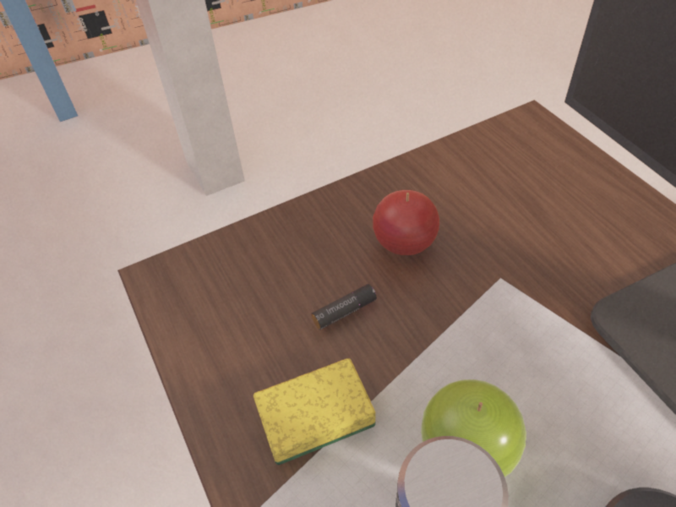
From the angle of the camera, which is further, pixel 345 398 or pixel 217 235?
pixel 217 235

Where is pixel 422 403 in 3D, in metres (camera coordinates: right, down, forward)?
(0.074, 0.132, 0.520)

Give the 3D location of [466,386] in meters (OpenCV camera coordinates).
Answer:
(0.099, 0.102, 0.454)

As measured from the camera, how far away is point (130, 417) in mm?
1379

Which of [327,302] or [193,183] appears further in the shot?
[193,183]

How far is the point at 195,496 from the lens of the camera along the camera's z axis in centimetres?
125.5

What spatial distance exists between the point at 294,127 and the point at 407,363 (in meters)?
1.62

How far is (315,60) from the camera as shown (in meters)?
2.33

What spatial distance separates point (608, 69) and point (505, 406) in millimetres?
318

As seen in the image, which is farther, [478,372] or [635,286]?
[635,286]

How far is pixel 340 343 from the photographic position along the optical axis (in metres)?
0.56

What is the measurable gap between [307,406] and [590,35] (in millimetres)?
417

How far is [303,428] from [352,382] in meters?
0.06

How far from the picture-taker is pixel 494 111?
2.07 metres

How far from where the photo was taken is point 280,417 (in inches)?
19.33

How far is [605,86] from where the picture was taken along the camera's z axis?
0.54 metres

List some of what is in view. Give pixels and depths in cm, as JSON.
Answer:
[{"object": "battery", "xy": [344, 306], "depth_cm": 57.2}, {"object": "sponge", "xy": [314, 411], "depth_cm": 49.3}]

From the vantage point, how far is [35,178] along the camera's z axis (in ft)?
6.39
